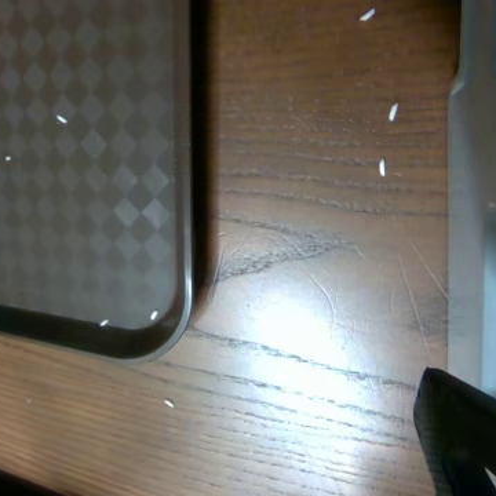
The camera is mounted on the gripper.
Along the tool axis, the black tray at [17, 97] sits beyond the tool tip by nineteen centimetres.
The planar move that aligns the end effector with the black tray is ten centimetres left and four centimetres up.
